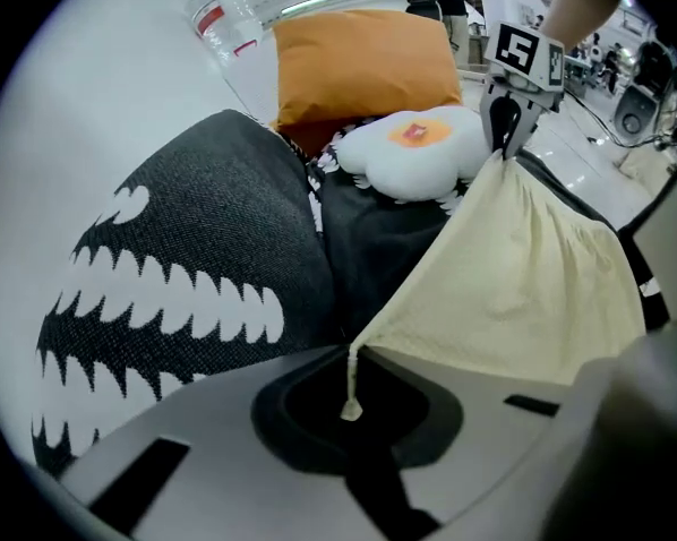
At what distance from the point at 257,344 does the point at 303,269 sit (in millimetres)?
103

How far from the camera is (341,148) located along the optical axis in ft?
0.972

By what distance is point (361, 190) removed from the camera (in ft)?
1.005

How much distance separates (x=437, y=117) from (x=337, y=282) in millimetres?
413

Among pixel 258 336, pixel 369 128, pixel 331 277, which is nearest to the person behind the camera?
pixel 258 336

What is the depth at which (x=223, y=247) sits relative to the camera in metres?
0.120

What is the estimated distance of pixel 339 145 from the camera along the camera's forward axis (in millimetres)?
306

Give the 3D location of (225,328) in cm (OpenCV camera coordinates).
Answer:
(-6.8, 3.6, 9.2)

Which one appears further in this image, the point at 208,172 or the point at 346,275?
the point at 346,275

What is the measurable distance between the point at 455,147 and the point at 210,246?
37.2 cm

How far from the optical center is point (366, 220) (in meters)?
0.275

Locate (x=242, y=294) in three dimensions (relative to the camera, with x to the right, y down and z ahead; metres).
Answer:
(-0.068, 0.018, 0.114)

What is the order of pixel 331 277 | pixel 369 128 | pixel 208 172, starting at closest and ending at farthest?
pixel 208 172 → pixel 331 277 → pixel 369 128

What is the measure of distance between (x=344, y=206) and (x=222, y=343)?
28.0 centimetres

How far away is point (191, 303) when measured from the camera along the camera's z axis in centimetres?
8.3

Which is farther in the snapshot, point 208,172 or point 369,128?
point 369,128

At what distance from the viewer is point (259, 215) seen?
17.6 cm

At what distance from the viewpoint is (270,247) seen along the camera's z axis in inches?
6.45

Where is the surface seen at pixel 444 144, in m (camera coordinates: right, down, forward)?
(0.184, -0.222, 0.224)

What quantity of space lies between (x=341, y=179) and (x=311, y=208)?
9.6 cm

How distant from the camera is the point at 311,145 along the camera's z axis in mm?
436

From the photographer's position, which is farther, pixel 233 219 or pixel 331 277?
pixel 331 277

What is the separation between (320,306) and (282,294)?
5.3 centimetres
